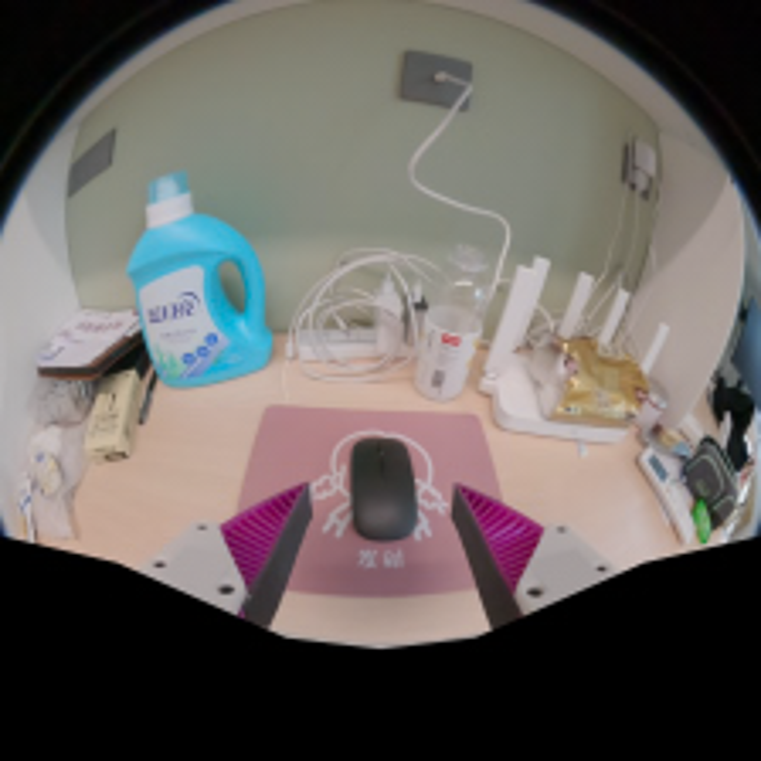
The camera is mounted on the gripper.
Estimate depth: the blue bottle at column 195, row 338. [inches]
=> It's about 12.1 inches away.
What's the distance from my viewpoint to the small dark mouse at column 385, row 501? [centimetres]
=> It's about 23.6 centimetres away.
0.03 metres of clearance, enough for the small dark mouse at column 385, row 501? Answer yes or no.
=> no
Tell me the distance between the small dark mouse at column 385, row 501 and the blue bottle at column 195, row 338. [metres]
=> I'd say 0.283 metres.
